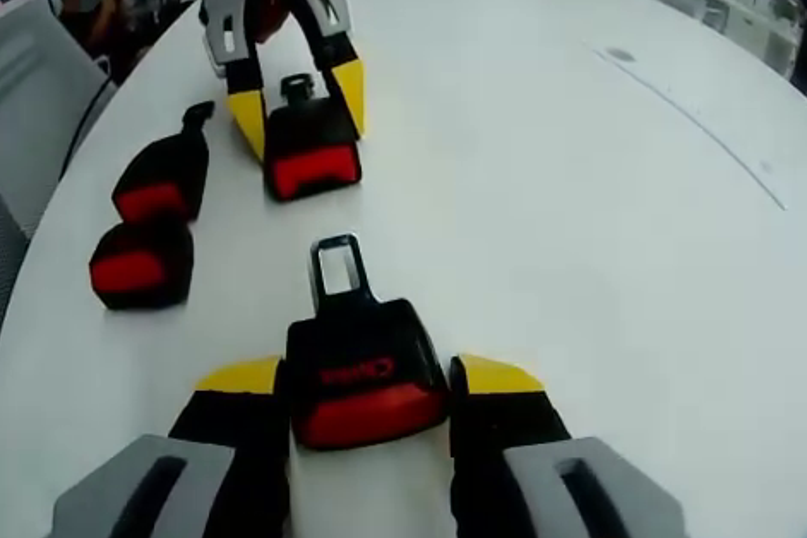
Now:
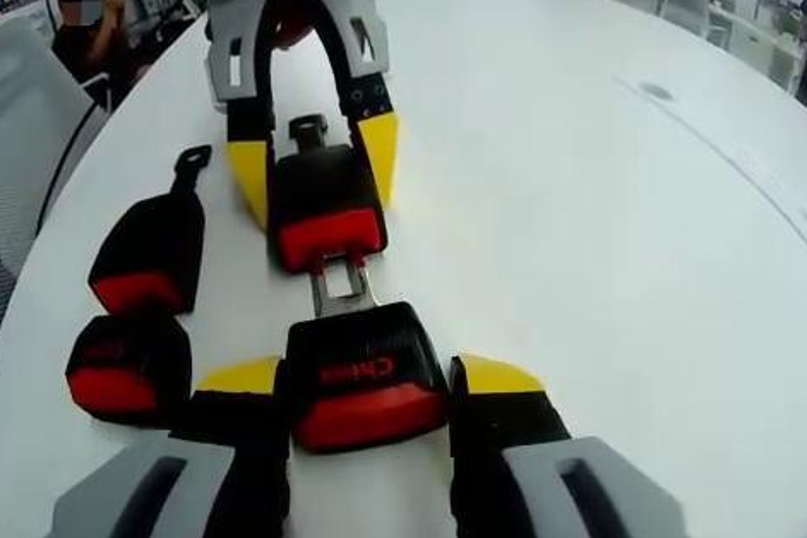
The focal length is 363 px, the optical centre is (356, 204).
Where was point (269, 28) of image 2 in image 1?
[264, 0]
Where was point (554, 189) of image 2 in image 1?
[509, 129]
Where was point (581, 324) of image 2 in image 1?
[525, 231]
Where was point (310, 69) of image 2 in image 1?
[303, 40]
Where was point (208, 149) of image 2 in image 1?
[211, 104]
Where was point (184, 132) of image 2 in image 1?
[189, 91]
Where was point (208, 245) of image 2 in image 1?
[212, 179]
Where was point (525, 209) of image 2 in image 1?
[480, 144]
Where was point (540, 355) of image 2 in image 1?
[486, 253]
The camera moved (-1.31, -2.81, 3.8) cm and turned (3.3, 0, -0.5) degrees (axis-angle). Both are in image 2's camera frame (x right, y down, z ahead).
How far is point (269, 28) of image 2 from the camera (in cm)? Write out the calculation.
Match in image 1: (264, 0)
Lens distortion: too large to triangulate
Depth ≈ 18.4 cm
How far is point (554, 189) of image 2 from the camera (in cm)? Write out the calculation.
Match in image 1: (509, 129)
Lens distortion: too large to triangulate
Depth ≈ 19.5 cm
